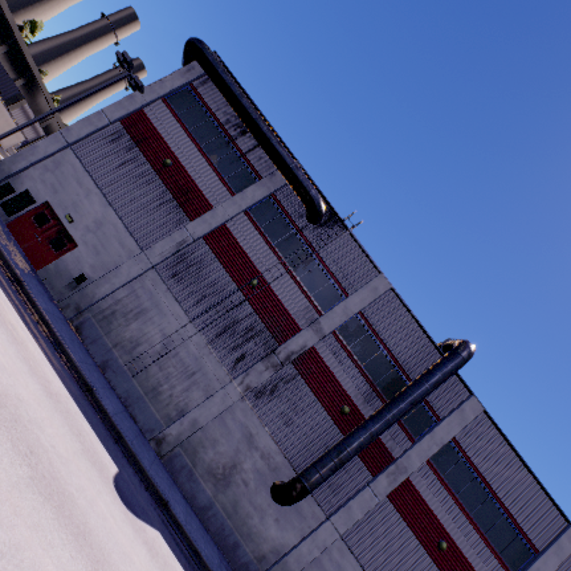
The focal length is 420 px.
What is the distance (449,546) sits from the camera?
2124 cm

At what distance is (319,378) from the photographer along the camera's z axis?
2187 centimetres

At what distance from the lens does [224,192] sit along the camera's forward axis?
23.2m

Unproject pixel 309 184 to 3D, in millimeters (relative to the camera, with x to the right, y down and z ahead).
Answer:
(1143, -5247, 22839)

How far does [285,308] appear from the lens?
73.4ft

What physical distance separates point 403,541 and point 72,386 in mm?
17376

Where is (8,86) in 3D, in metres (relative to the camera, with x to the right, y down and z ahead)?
(-35.37, -25.27, 52.00)

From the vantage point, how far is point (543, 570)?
21.8 meters

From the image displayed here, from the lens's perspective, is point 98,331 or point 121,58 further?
point 121,58

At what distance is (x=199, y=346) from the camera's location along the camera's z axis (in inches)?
822

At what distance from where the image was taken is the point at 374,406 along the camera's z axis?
72.7 ft

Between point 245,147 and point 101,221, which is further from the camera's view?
point 245,147

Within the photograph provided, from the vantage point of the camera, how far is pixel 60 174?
845 inches

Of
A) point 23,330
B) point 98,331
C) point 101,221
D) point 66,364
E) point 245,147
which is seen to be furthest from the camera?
point 245,147

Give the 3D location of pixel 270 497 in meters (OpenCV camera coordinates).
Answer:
(-0.75, 10.20, 19.90)

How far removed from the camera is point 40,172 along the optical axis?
21.2 m

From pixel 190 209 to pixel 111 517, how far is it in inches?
639

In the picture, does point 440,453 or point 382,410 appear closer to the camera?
point 382,410

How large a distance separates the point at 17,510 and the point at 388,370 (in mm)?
19453

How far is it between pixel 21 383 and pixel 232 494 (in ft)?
43.2

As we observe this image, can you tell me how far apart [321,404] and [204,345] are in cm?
665

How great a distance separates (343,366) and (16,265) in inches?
630

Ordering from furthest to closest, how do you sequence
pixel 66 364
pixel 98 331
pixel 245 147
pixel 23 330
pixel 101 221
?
pixel 245 147 > pixel 101 221 > pixel 98 331 > pixel 66 364 > pixel 23 330
